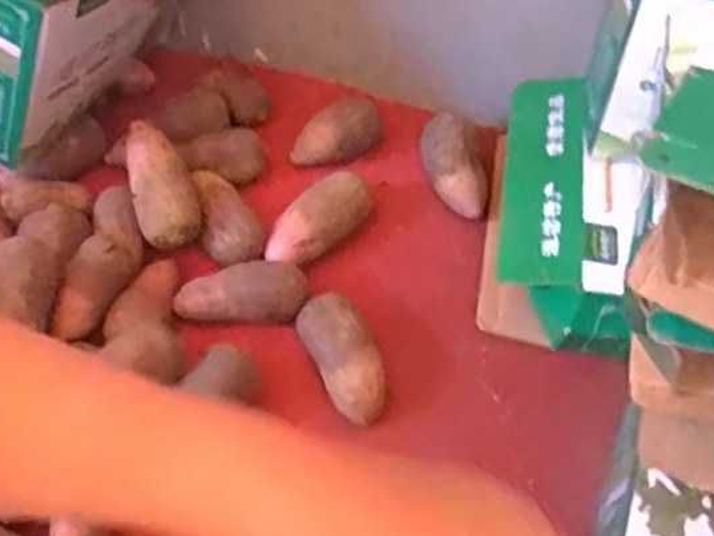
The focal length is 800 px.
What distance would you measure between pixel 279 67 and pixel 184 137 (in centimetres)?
18.8

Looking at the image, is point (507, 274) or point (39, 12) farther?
point (507, 274)

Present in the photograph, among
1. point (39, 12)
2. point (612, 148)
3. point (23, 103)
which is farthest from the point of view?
point (612, 148)

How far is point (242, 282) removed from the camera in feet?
3.018

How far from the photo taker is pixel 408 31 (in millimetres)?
1049

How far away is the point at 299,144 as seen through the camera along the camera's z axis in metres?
1.051

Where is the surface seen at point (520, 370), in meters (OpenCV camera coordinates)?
(0.193, 0.120, 0.961)

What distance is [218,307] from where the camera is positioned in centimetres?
91.1

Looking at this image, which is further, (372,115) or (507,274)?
(372,115)

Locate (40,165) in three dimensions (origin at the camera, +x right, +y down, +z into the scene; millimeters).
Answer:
(-398, -128, 981)

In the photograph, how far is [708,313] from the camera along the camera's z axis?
1.832ft

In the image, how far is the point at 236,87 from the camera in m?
1.141

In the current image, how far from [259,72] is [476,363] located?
523 millimetres

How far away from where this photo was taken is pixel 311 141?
1052 millimetres

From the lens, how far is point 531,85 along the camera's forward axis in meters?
1.065

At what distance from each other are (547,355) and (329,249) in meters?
0.288

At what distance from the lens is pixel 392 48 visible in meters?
1.070

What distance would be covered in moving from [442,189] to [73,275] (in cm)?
47.1

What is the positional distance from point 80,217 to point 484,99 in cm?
57.3

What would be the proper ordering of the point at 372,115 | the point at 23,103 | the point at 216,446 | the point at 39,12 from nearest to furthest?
the point at 216,446 → the point at 39,12 → the point at 23,103 → the point at 372,115

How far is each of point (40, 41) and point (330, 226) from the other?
388mm

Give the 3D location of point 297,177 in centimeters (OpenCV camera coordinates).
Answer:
(-8.1, -12.3, 107.6)

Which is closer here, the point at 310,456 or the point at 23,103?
the point at 310,456
